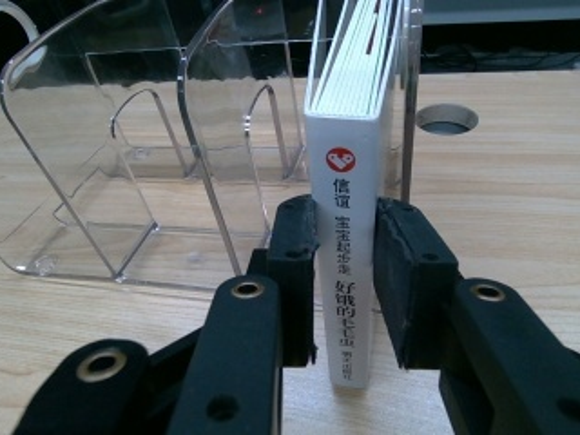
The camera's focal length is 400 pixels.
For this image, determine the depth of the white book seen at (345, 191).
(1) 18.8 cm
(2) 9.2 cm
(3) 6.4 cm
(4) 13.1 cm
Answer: (2) 9.2 cm
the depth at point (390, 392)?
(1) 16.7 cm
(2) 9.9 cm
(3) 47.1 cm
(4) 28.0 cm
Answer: (1) 16.7 cm
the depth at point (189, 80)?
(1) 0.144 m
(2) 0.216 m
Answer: (1) 0.144 m
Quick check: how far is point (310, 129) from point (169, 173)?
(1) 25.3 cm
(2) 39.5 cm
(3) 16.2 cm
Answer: (1) 25.3 cm
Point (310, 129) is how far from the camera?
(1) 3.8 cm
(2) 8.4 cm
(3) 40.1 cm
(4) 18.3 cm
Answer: (2) 8.4 cm
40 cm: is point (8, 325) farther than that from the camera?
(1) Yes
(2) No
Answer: (2) No
